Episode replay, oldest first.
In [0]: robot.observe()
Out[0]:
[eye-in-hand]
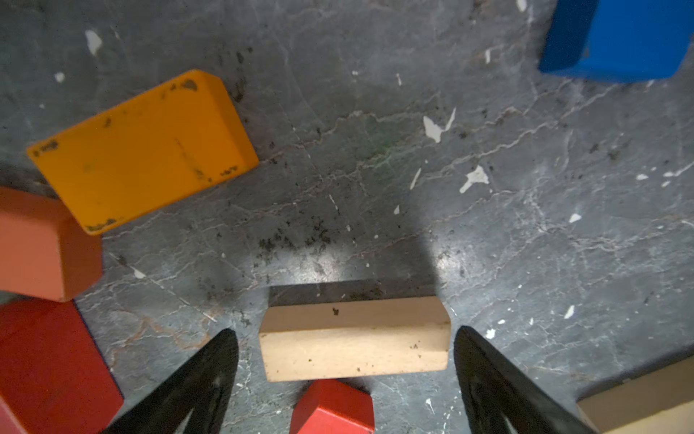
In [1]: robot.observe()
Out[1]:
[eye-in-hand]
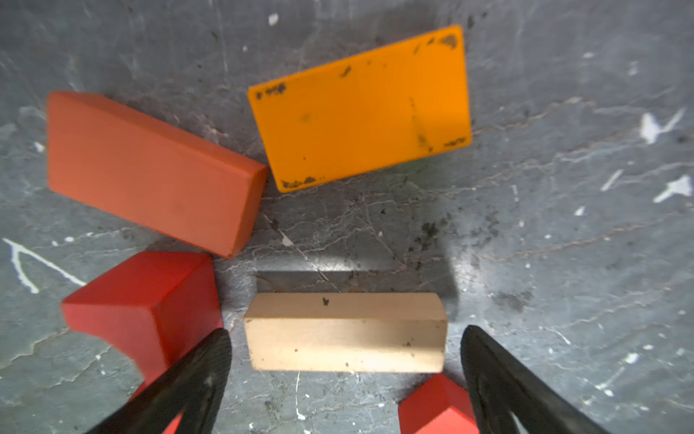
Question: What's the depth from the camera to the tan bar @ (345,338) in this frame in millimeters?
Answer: 90 millimetres

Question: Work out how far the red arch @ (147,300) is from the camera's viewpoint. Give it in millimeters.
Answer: 73 millimetres

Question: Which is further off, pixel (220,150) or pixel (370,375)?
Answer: Pixel (370,375)

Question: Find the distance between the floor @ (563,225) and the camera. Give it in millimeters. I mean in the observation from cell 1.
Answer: 89 millimetres

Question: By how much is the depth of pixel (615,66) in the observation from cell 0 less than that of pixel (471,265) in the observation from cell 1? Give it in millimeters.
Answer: 29 millimetres

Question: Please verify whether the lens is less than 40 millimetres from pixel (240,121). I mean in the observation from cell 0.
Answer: No

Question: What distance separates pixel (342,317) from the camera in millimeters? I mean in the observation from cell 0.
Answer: 98 millimetres

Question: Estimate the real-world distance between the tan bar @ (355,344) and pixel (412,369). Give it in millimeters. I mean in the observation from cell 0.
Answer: 28 millimetres

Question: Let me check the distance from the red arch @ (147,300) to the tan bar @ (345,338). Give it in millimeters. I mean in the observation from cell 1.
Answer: 65 millimetres

